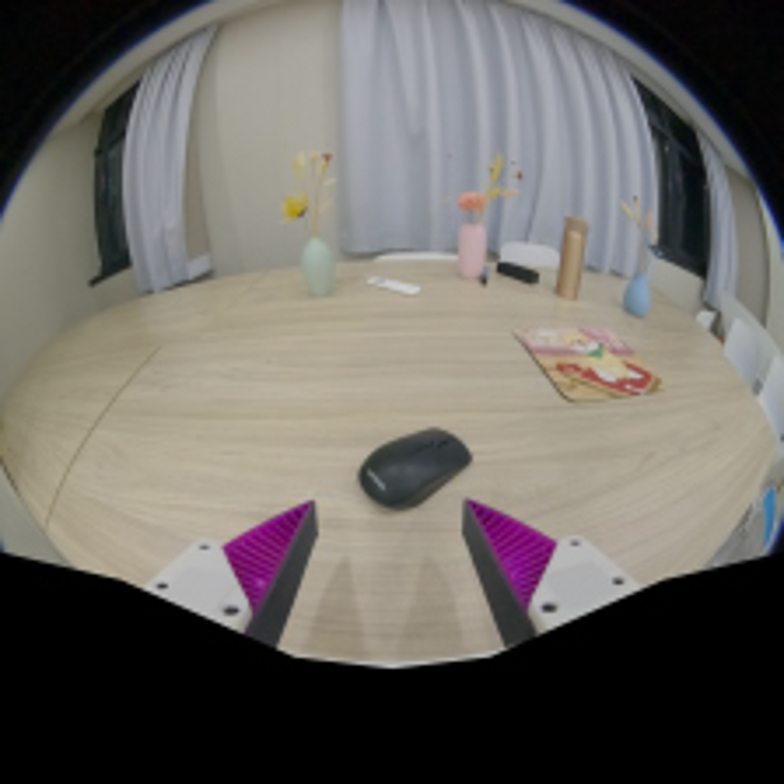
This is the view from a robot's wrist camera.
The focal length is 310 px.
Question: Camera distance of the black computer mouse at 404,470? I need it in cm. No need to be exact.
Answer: It's about 25 centimetres away.

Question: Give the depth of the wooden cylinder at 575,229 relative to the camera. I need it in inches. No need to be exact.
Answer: Roughly 22 inches from the viewpoint.

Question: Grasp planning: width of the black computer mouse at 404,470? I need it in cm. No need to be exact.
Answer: roughly 6 centimetres

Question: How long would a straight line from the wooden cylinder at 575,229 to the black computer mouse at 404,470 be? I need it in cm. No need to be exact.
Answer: It's about 69 centimetres.

